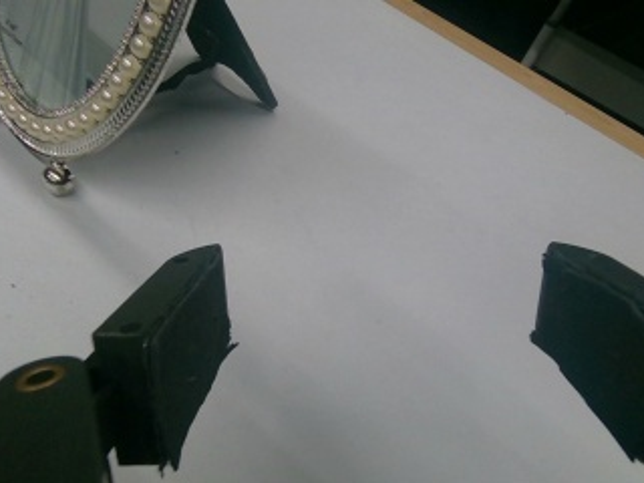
nearer of the table at column 401, row 182 and the spot at pixel column 107, row 149 = the spot at pixel column 107, row 149
the spot at pixel column 568, row 298 observed depth = 84 millimetres
direct distance the table at column 401, row 182–the spot at pixel column 568, row 298 = 168 millimetres
the spot at pixel column 266, row 308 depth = 174 millimetres
deeper object, the spot at pixel column 610, row 89 vs the spot at pixel column 526, row 325 = the spot at pixel column 610, row 89
